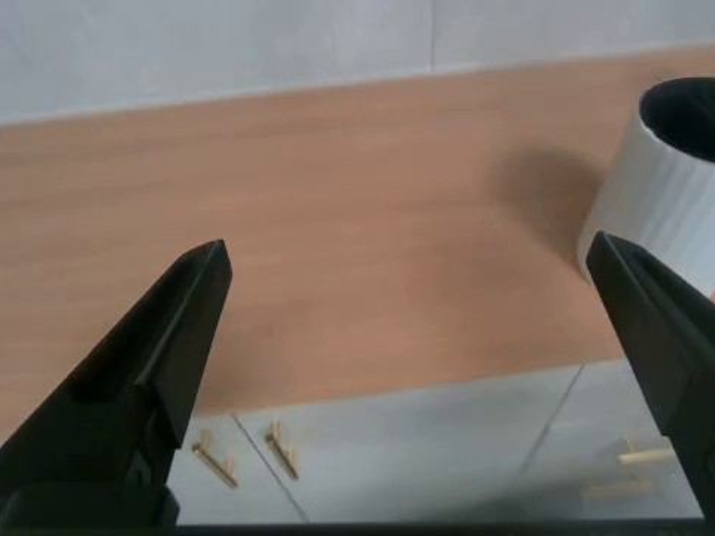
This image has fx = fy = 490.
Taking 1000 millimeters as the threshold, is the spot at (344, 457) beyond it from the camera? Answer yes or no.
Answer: No.
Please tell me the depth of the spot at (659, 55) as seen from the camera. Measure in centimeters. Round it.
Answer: Somewhere near 89 centimeters.
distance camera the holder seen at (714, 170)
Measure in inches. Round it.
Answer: I'd say 15 inches.
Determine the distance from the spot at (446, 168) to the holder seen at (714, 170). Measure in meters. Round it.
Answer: Somewhere around 0.37 meters.
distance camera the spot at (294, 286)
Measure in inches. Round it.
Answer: Its depth is about 22 inches.
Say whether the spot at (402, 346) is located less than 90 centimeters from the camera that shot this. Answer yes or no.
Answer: Yes.
